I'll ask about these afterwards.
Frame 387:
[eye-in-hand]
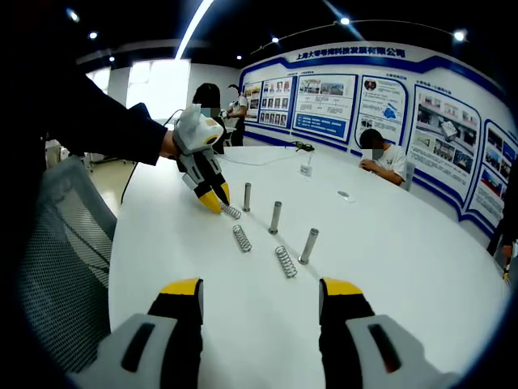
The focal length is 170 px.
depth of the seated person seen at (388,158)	1.094m
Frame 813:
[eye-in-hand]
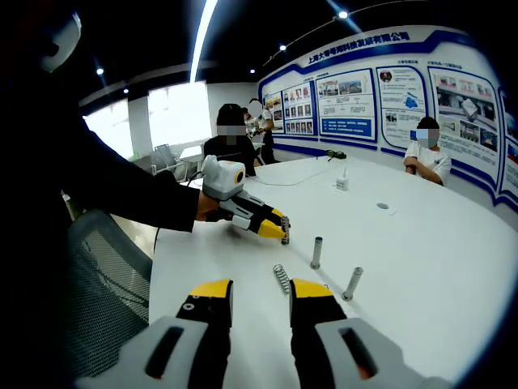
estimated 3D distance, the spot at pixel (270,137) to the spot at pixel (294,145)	1.259m
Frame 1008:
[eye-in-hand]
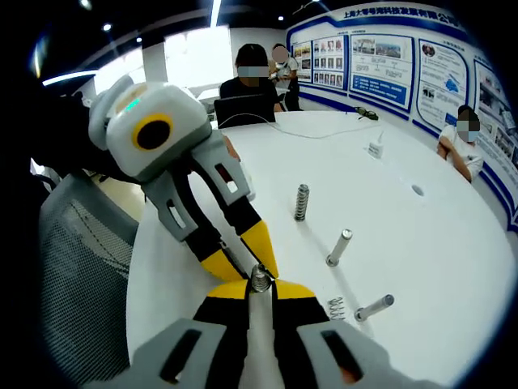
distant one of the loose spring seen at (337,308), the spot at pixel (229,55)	The spot at pixel (229,55)
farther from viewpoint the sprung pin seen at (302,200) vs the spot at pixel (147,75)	The spot at pixel (147,75)
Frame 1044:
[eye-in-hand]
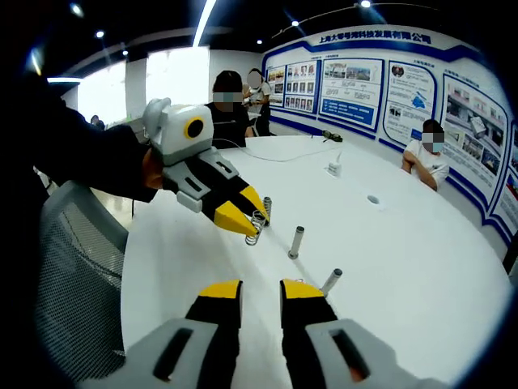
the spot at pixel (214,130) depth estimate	0.639m
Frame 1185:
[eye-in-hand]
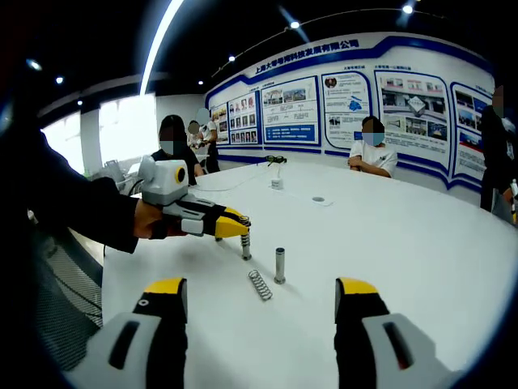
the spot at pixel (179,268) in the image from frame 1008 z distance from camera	0.189m
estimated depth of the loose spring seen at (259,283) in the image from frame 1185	0.210m
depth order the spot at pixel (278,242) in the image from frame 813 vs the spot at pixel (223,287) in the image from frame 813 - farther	The spot at pixel (278,242) in the image from frame 813
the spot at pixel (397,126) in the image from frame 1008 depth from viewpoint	1.507m
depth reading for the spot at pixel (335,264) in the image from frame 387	0.233m
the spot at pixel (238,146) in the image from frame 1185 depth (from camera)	3.652m
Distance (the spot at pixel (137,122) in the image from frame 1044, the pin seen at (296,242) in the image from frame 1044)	4.637m
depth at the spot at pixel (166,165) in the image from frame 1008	0.121m
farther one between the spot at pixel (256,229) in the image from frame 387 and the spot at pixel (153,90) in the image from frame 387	The spot at pixel (153,90) in the image from frame 387
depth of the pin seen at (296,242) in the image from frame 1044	0.233m
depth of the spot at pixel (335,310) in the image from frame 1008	0.143m
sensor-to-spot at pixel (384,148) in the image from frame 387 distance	1.113m
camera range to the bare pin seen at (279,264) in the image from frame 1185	0.209m
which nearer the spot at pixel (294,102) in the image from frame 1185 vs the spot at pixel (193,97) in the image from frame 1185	The spot at pixel (294,102) in the image from frame 1185
